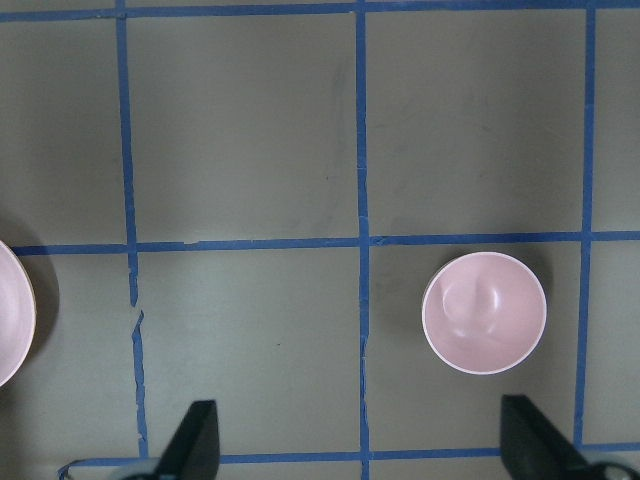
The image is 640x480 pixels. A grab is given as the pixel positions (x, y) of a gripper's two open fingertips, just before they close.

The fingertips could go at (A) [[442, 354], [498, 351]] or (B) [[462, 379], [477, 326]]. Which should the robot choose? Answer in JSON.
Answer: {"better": "B", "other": "too_narrow"}

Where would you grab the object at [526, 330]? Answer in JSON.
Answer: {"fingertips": [[486, 308], [549, 308]]}

